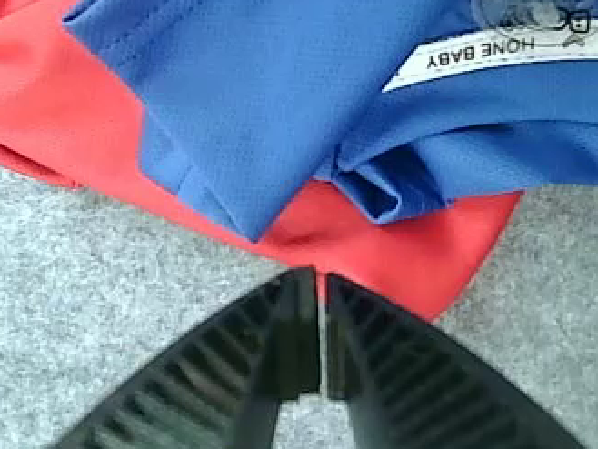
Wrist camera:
[request] Which of the two, the point at column 169, row 197 or the point at column 233, row 329, is further from the camera?
[reply] the point at column 169, row 197
[request] Please give distance of the point at column 309, row 215 from the point at column 60, row 122.
[reply] 6.8 centimetres
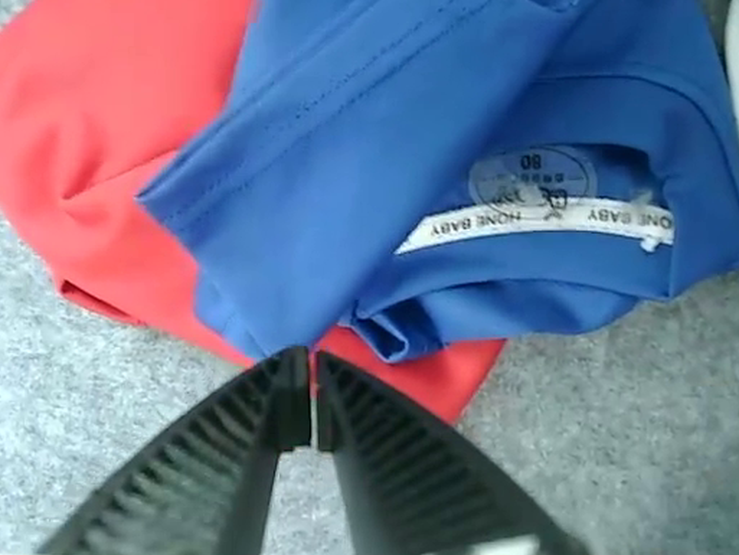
[request] Which of the two, the blue shirt seen at column 464, row 81 or the point at column 669, row 346, is further from the camera?
[reply] the point at column 669, row 346
[request] Please give distance of the blue shirt seen at column 464, row 81 from the point at column 45, row 65.
[reply] 13.2 centimetres
